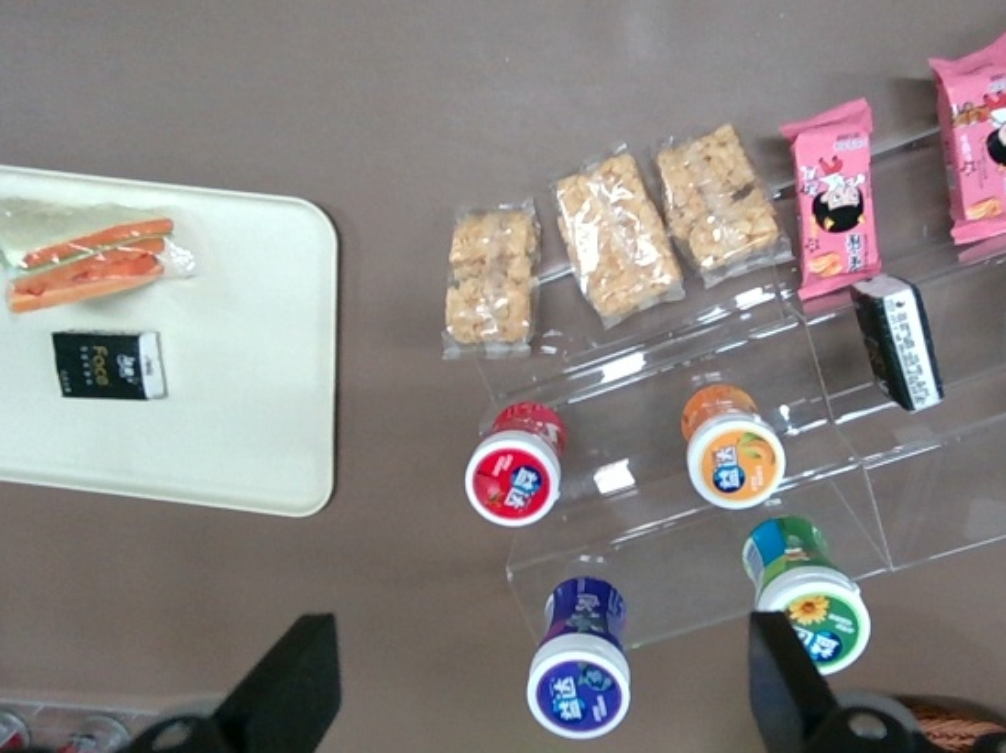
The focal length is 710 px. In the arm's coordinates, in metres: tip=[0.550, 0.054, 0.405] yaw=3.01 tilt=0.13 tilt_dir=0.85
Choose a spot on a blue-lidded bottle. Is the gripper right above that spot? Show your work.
Blue-lidded bottle: at (581, 658)
Where the gripper would land: (620, 323)
Gap right in the image: about -0.014 m
Gap up in the image: about -0.140 m
Image right, in the arm's axes = (cos(yaw), sin(yaw)) = (cos(3.01), sin(3.01)) = (-0.991, 0.131)
Image up, in the arm's axes = (-sin(yaw), cos(yaw)) = (-0.131, -0.991)
Move = gap right * image right + gap up * image up = -0.014 * (-0.991, 0.131) + (-0.140) * (-0.131, -0.991) = (0.032, 0.137) m
Goal = tip + move = (0.550, 0.054) + (0.032, 0.137) = (0.582, 0.191) m
Distance to move = sqrt(0.032^2 + 0.137^2) = 0.141 m
Lined up (within 0.02 m)? 0.141 >= 0.02, so no
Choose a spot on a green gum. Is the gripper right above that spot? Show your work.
Green gum: at (810, 596)
Where the gripper would land: (620, 323)
Gap right in the image: about 0.103 m
Gap up in the image: about -0.104 m
Image right, in the arm's axes = (cos(yaw), sin(yaw)) = (cos(3.01), sin(3.01)) = (-0.991, 0.131)
Image up, in the arm's axes = (-sin(yaw), cos(yaw)) = (-0.131, -0.991)
Move = gap right * image right + gap up * image up = 0.103 * (-0.991, 0.131) + (-0.104) * (-0.131, -0.991) = (-0.088, 0.117) m
Goal = tip + move = (0.550, 0.054) + (-0.088, 0.117) = (0.462, 0.171) m
Distance to move = sqrt((-0.088)^2 + 0.117^2) = 0.146 m
Lined up (within 0.02 m)? 0.146 >= 0.02, so no
